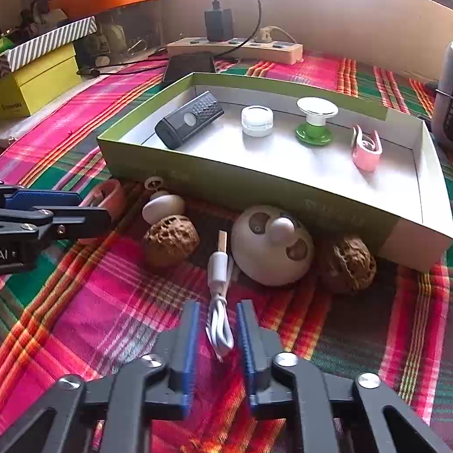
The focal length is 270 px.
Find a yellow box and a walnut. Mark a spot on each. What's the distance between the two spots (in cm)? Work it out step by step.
Yellow box: pixel (22, 92), depth: about 32.4 cm
Walnut: pixel (171, 239), depth: about 13.3 cm
Gap across the image: about 39.7 cm
Depth gap = 32.4 - 13.3 = 19.1 cm
Straight-line distance = sqrt(gap across the image^2 + depth gap^2) = sqrt(39.7^2 + 19.1^2) = 44.1 cm
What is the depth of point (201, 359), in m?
0.116
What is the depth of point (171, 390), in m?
0.070
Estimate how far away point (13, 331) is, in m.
0.128
